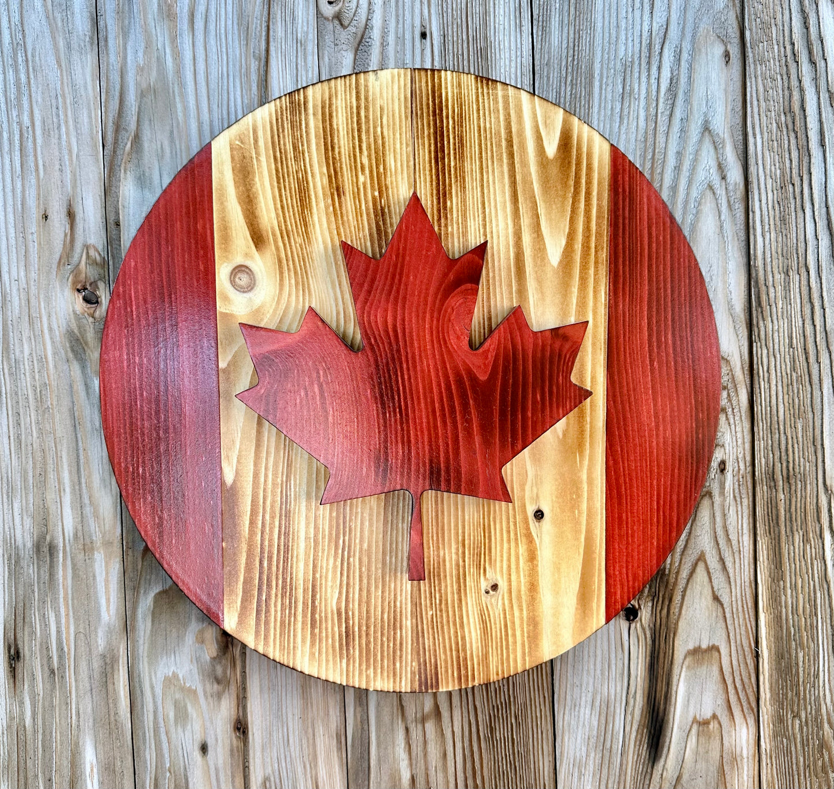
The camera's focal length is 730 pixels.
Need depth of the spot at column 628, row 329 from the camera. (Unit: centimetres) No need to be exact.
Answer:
51 cm
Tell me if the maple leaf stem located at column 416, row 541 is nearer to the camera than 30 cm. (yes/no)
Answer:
No
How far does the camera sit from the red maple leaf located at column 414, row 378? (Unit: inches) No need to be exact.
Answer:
19 in
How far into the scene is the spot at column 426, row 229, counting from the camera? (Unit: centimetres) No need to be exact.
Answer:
49 cm
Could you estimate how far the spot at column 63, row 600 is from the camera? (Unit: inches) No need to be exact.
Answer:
21 in
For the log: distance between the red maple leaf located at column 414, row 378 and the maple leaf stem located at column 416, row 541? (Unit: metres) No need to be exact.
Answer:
0.11 m
